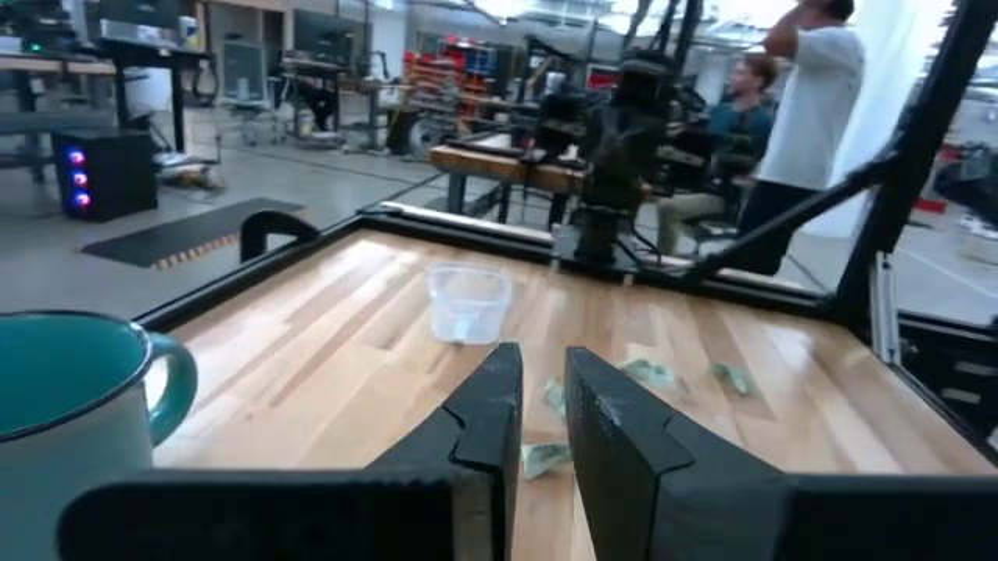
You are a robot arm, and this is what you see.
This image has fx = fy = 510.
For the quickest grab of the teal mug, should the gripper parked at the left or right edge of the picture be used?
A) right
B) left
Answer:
B) left
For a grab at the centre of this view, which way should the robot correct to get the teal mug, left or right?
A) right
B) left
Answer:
B) left
